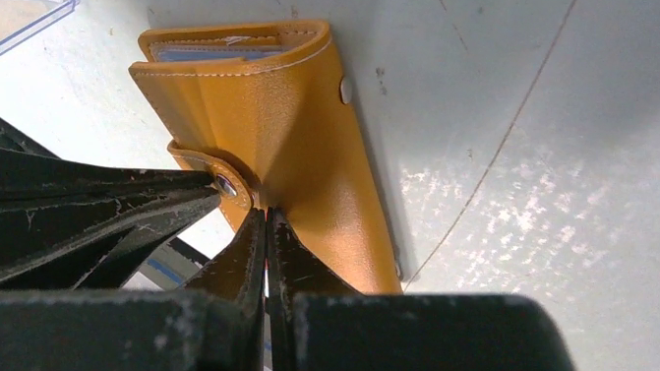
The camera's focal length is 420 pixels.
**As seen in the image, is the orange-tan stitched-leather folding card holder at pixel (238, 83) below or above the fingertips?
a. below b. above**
b

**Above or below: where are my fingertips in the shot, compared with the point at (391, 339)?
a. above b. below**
a

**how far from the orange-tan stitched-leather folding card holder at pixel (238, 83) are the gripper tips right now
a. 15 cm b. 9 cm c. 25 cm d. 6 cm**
d

